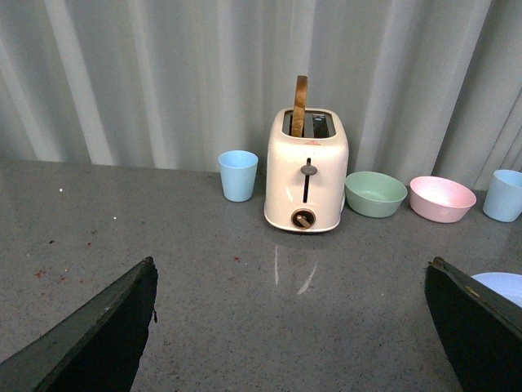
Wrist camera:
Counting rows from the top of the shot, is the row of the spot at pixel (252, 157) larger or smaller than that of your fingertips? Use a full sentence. The row number is smaller for the spot at pixel (252, 157).
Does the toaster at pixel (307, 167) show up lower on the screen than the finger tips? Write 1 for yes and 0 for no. 0.
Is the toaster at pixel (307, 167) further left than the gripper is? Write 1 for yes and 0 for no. 0
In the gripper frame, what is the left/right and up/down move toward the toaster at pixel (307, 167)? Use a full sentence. The sideways and vertical offset from the gripper's axis to the toaster at pixel (307, 167) is 6.0 centimetres right and 12.7 centimetres down.
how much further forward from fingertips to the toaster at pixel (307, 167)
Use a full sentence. In the gripper's forward direction, the gap from the tips to the toaster at pixel (307, 167) measures 36.1 centimetres.
